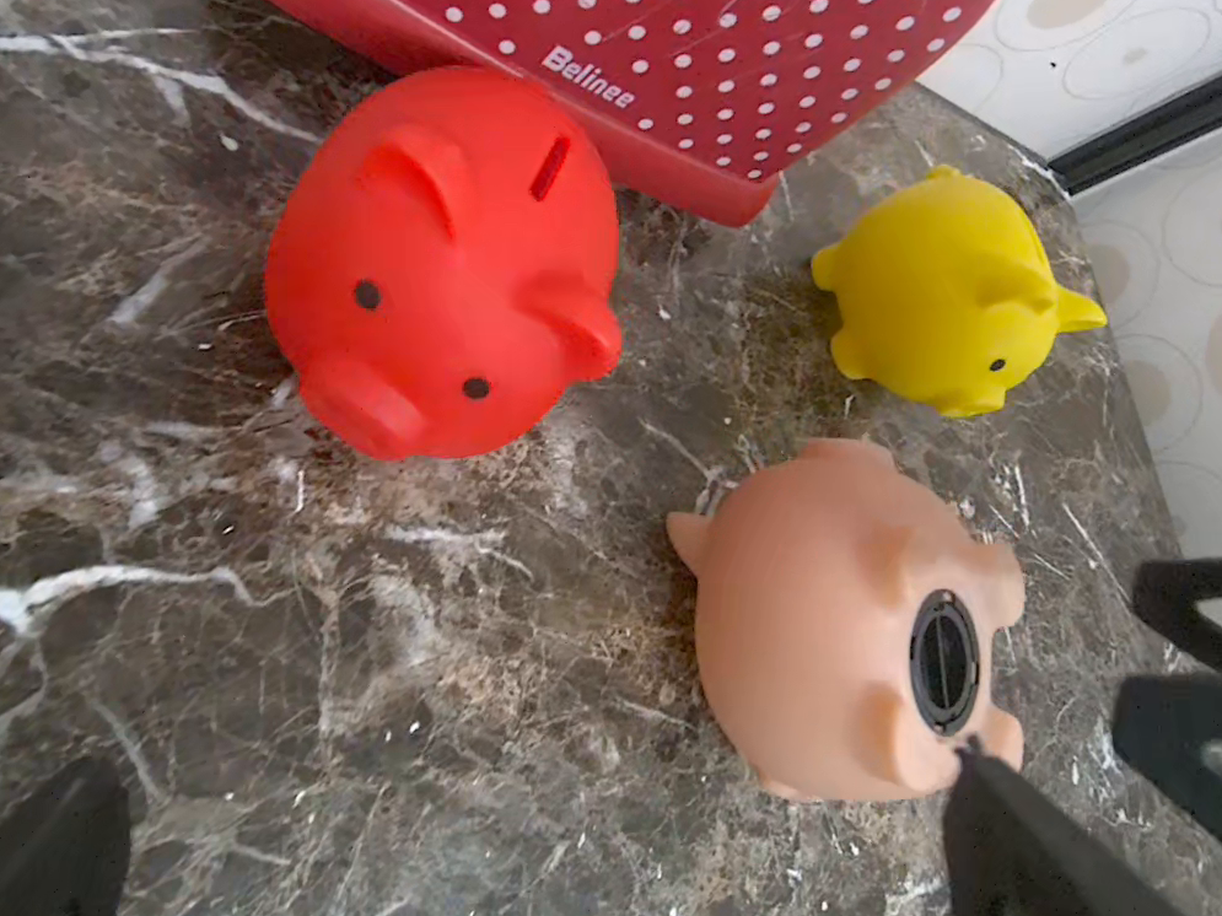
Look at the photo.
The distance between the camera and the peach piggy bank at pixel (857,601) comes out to 10.7 in.
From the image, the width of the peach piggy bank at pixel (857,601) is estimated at 4.8 in.
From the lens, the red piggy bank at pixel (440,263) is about 8.3 in away.
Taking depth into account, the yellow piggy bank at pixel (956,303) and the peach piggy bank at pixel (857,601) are 7.5 in apart.
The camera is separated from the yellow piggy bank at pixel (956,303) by 15.9 in.
